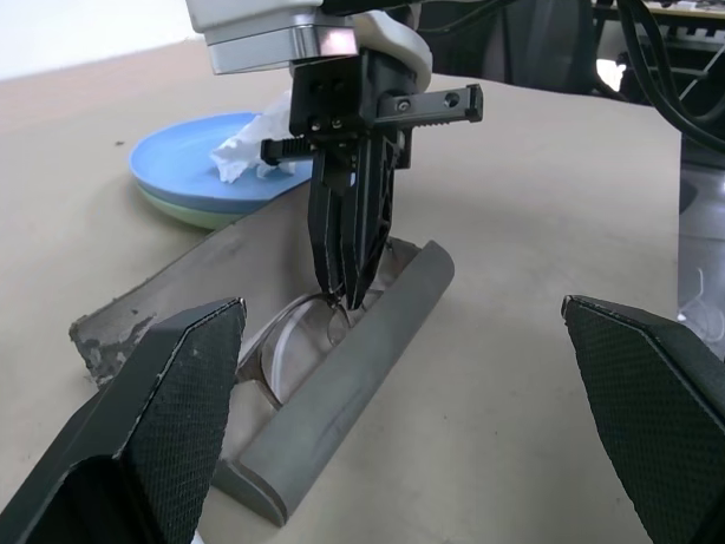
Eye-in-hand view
(1) Point to any plates. If something is missing from the image, reply 'n/a'.
Solution: (189, 177)
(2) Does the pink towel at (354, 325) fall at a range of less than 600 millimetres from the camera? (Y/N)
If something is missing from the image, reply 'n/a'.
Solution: n/a
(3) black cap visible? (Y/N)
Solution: N.
(4) Estimate how far from the lens the point at (150, 399) is.
Solution: Around 62 millimetres.
